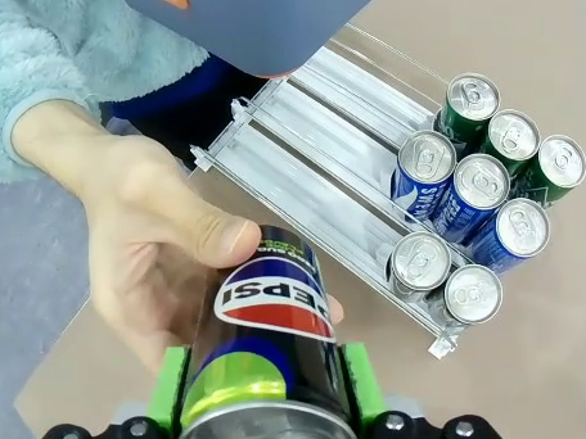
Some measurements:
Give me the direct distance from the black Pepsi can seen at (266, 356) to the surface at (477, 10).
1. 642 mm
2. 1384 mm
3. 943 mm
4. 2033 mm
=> 1
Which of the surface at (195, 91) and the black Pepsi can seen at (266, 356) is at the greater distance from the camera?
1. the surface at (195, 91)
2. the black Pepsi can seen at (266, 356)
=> 1
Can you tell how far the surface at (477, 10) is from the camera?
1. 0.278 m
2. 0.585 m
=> 2
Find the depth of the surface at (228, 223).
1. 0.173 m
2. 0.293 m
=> 1
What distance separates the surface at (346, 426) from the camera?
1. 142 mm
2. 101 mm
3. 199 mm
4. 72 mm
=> 2
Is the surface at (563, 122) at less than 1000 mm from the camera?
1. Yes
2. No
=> 1
